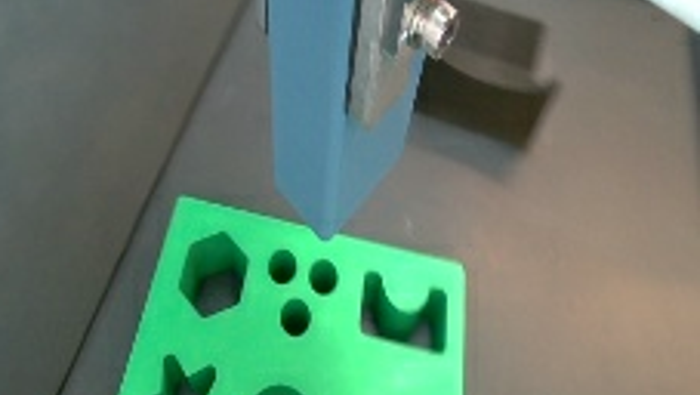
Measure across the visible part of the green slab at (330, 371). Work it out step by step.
Actual size ≈ 23.0 cm
Edge pixels: (127, 368), (460, 374)
Size in pixels = √((460 − 127)² + (374 − 368)²) = 333 px
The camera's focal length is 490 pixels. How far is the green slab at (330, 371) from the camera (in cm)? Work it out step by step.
Distance = focal length × actual size / size in pixels = 490 × 23.0 / 333 = 33.8 cm
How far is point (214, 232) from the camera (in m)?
0.380
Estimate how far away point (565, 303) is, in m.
0.405
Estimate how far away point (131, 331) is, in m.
0.396
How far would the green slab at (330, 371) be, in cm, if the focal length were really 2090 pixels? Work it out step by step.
Distance = focal length × actual size / size in pixels = 2090 × 23.0 / 333 = 144.4 cm
